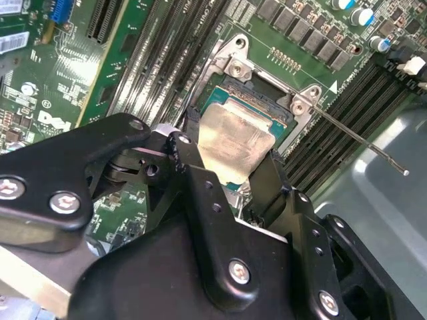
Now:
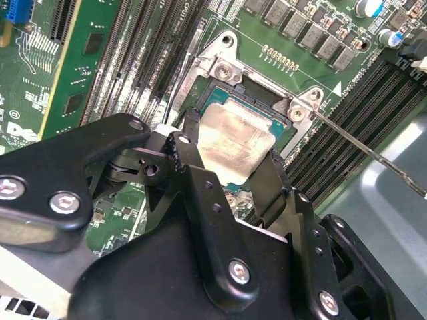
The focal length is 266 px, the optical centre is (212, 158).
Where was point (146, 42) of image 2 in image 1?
[169, 42]
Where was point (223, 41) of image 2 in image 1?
[237, 42]
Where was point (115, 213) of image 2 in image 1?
[131, 196]
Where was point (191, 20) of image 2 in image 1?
[210, 24]
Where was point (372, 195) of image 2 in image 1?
[363, 182]
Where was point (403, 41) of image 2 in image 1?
[391, 46]
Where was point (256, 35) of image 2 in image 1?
[265, 38]
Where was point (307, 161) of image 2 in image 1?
[306, 151]
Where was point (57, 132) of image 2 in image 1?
[90, 119]
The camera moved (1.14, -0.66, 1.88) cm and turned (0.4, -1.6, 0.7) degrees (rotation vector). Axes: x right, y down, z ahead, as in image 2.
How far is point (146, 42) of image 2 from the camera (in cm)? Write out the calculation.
Match in image 1: (169, 42)
Lens distortion: small
Corrected for the turn = (169, 42) rotated by (-0.4, 1.6, -0.7) degrees = (175, 45)
Shift in x = 175 - 146 = 29 px
Pixels from centre = 175 - 212 = -37 px
Depth = (focal length * move right - pixels from centre * move ahead) / shift = (266 * 1.14 - (-37) * 1.88) / 29 = (303.24 - (-69.56)) / 29 = 372.8 / 29 = 12.9 cm
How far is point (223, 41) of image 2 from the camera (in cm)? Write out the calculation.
Match in image 1: (237, 42)
Lens distortion: small
Corrected for the turn = (237, 42) rotated by (-0.4, 1.6, -0.7) degrees = (243, 44)
Shift in x = 243 - 223 = 20 px
Pixels from centre = 243 - 212 = 31 px
Depth = (focal length * move right - pixels from centre * move ahead) / shift = (266 * 1.14 - 31 * 1.88) / 20 = (303.24 - 58.28) / 20 = 244.96 / 20 = 12.2 cm
